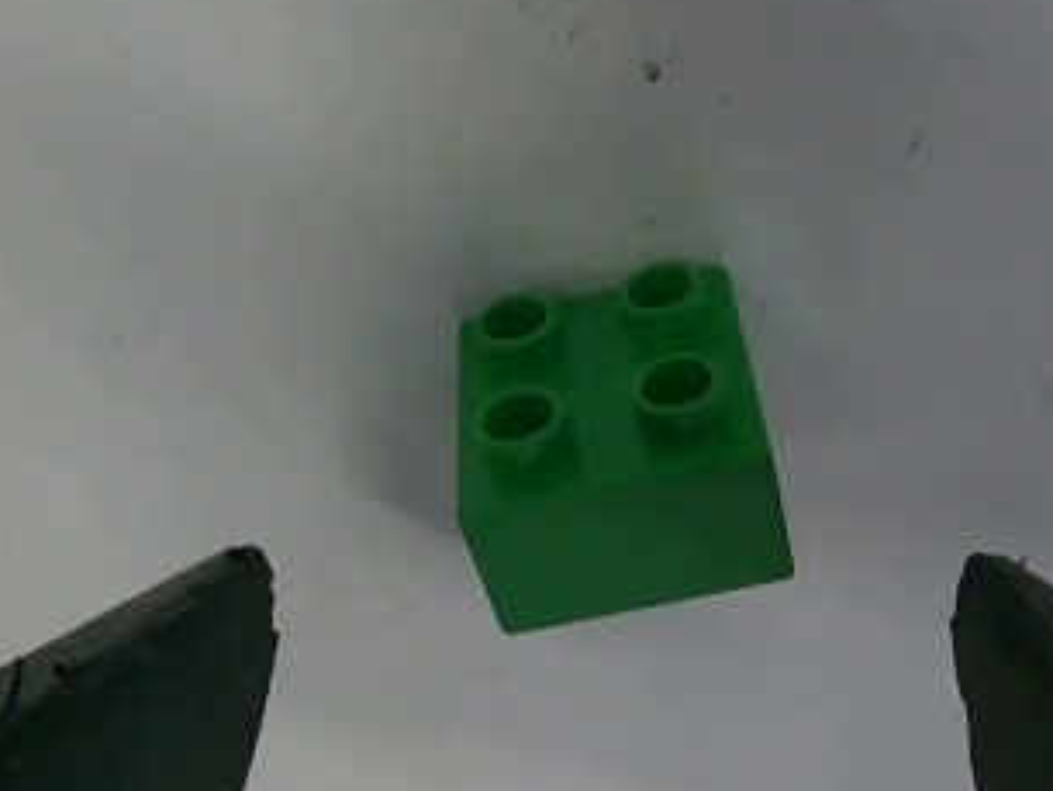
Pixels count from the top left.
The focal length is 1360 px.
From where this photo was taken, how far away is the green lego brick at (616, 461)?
The camera is 13.2 cm from the green lego brick at (616, 461).
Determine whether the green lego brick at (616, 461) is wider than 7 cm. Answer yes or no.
No.
